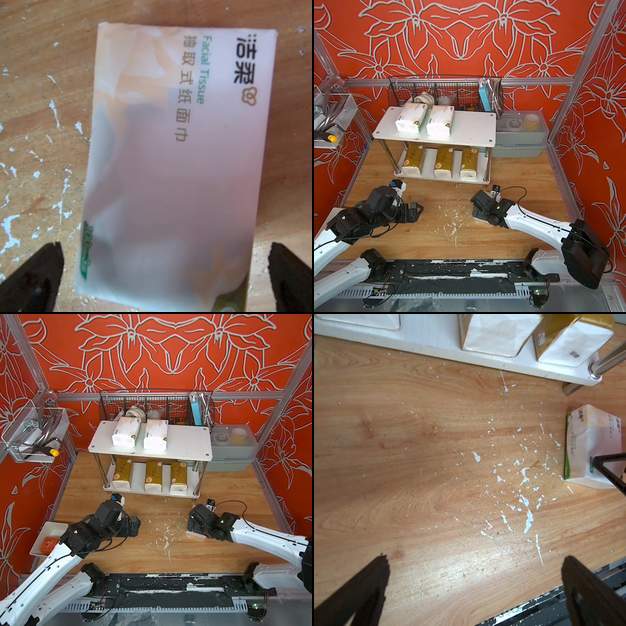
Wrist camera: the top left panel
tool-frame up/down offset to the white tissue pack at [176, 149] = up: 40 mm
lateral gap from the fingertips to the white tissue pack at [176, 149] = right: 3 mm
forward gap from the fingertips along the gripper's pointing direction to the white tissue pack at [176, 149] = 22 mm
